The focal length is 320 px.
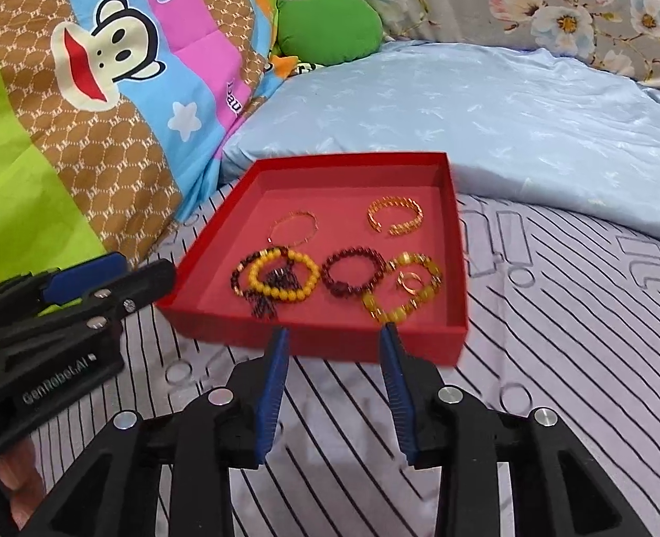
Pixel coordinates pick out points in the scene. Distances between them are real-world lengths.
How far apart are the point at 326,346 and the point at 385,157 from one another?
0.782 feet

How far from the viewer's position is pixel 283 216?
1.251 ft

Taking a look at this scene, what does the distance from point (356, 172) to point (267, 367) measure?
12.79 inches

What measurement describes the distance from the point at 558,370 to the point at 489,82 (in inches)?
24.83

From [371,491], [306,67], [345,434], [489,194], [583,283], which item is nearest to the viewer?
[371,491]

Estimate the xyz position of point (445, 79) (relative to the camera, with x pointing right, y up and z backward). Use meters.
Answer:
(0.253, 0.408, -0.588)

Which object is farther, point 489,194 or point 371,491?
point 489,194

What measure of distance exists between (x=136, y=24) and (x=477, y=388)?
24.80 inches

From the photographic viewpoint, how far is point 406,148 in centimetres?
37.9

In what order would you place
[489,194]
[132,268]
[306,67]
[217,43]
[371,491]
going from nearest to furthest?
[371,491]
[489,194]
[132,268]
[217,43]
[306,67]

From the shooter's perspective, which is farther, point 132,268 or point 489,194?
point 132,268

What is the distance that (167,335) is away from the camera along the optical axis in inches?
11.01

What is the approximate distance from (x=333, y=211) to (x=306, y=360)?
18.8 cm

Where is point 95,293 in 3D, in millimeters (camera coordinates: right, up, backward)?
(-94, -11, -105)

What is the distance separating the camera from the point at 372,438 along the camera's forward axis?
19.1 cm

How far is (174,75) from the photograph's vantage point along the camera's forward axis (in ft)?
1.300

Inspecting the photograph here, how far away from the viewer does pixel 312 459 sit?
7.38 inches

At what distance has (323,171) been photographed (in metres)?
0.391

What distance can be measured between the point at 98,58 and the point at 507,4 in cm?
105.7

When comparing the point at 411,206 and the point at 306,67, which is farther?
the point at 306,67

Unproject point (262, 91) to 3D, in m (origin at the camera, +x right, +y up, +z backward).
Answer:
(-0.152, 0.391, -0.633)

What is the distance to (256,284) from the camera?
0.282 meters

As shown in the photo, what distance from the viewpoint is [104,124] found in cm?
31.5
